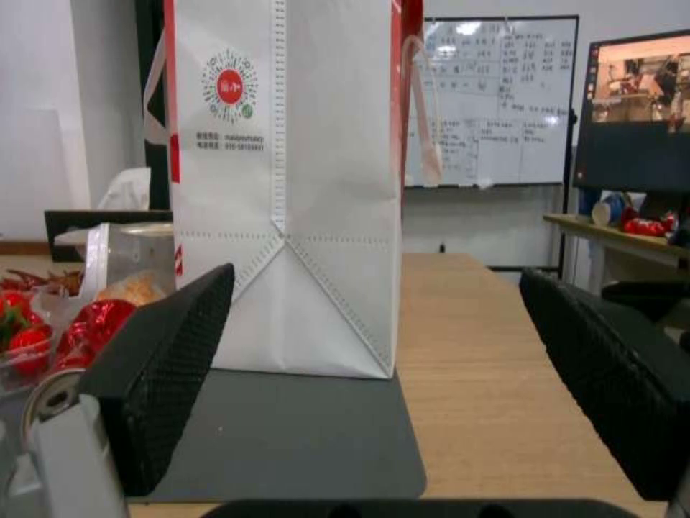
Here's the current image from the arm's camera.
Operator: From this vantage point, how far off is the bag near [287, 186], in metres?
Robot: 0.300
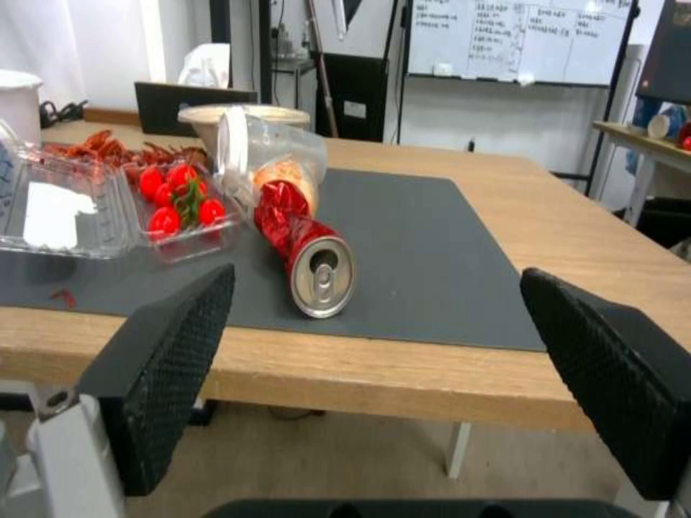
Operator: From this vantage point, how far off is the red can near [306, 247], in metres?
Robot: 0.259
